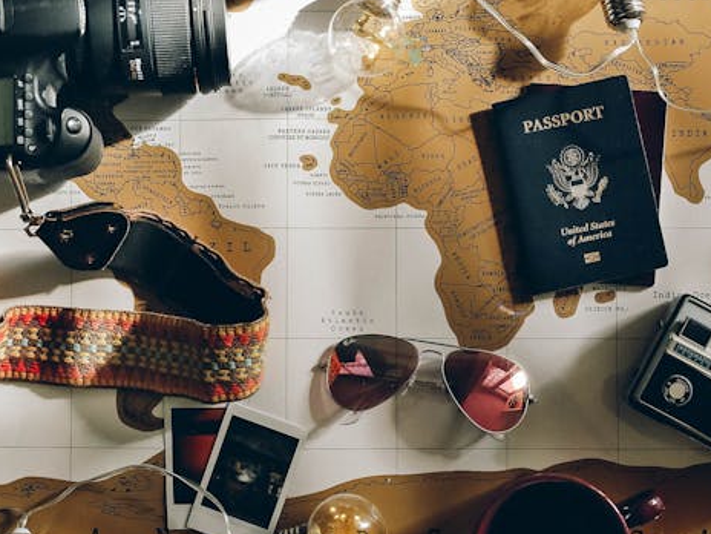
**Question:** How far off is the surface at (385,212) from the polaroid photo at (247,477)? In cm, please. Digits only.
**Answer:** 19.4

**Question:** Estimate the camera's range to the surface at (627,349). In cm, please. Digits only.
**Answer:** 73.9

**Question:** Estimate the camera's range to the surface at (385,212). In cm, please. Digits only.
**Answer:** 74.0

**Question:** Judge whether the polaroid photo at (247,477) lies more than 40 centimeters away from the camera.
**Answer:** yes

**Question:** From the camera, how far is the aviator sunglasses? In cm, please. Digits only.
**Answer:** 72.3

